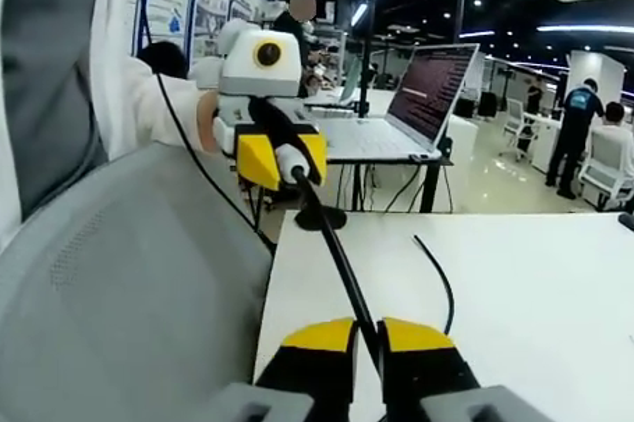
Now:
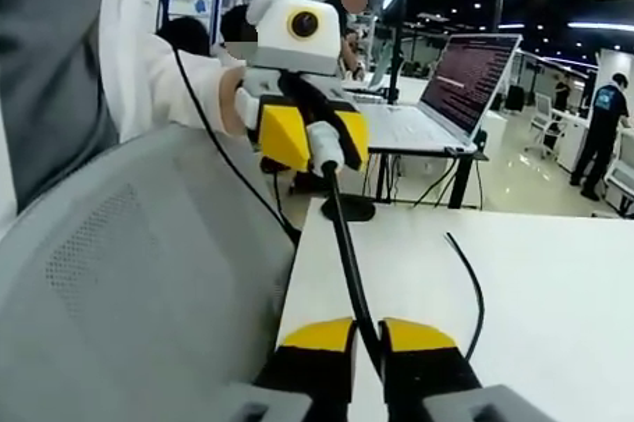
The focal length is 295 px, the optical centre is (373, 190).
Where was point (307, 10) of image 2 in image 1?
[270, 41]
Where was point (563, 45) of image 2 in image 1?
[533, 49]
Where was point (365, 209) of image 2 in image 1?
[339, 218]
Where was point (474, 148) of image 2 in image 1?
[438, 154]
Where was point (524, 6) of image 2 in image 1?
[493, 13]
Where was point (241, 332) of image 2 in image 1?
[225, 334]
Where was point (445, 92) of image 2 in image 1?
[409, 103]
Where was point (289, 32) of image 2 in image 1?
[254, 62]
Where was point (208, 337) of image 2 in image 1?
[195, 339]
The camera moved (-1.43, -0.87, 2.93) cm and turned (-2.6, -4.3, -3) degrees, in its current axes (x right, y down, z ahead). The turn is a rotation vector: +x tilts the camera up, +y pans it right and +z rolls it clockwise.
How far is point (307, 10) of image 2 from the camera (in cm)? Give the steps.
Same point in image 1: (270, 41)
Lens distortion: too large to triangulate
Depth: about 19.1 cm
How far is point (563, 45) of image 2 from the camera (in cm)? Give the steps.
Same point in image 1: (533, 49)
Lens distortion: too large to triangulate
Depth: about 435.8 cm
